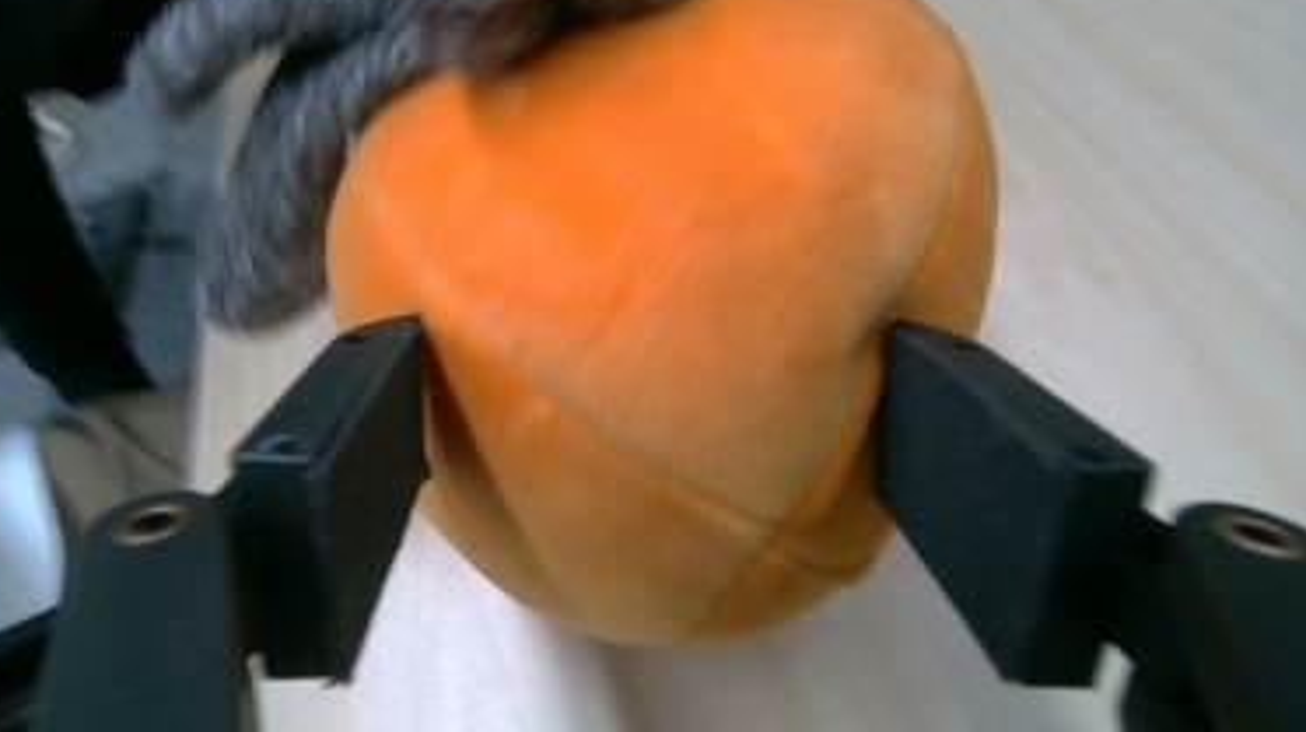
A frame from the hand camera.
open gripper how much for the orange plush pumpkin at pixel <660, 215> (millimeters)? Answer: 79 millimetres
